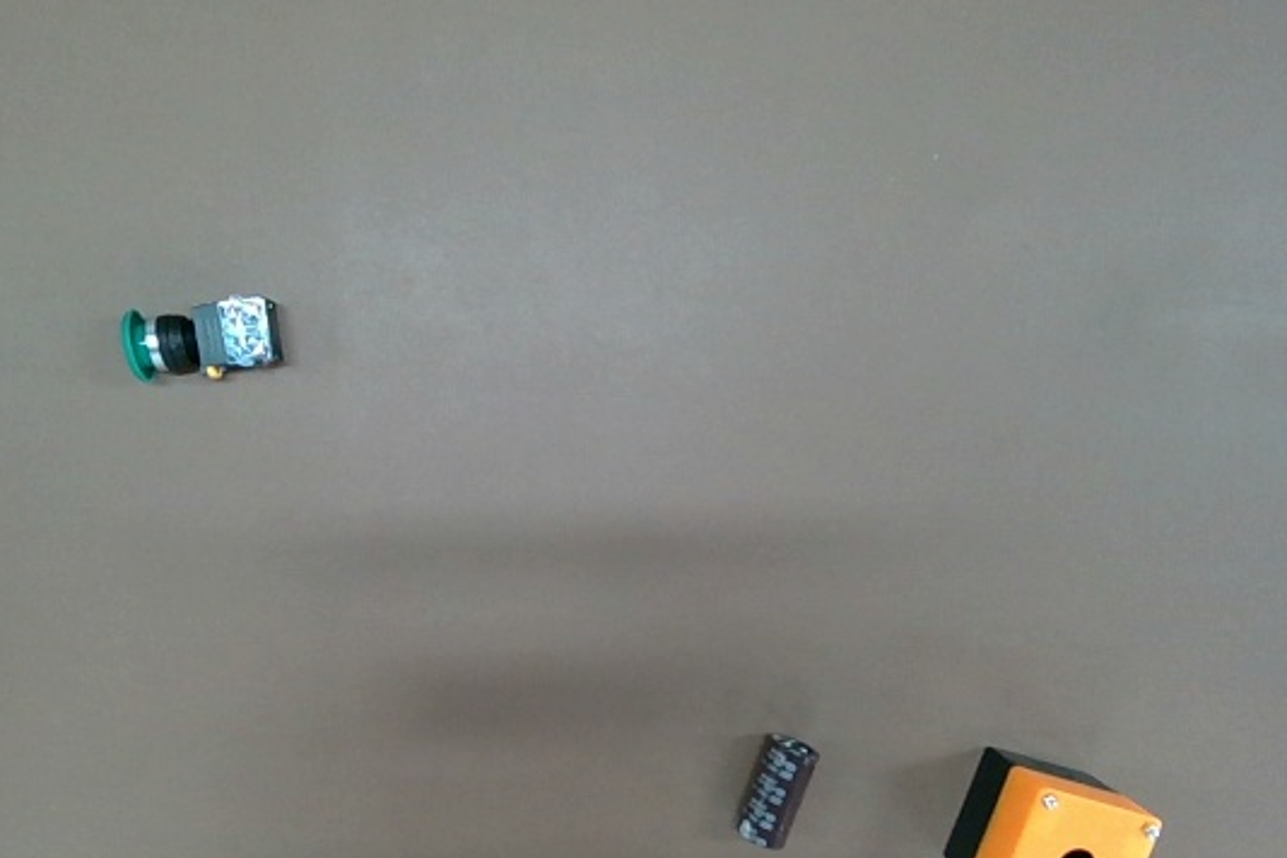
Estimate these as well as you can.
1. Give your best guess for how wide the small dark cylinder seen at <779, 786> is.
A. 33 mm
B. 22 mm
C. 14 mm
A. 33 mm
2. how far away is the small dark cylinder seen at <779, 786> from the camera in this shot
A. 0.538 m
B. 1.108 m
A. 0.538 m
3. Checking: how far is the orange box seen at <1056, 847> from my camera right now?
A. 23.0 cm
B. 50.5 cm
B. 50.5 cm
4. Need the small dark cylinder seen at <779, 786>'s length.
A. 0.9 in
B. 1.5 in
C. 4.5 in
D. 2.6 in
D. 2.6 in
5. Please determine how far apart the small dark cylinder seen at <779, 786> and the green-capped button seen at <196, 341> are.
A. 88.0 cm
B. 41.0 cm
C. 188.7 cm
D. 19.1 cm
B. 41.0 cm
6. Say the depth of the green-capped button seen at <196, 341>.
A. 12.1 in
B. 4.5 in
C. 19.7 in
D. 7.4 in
C. 19.7 in
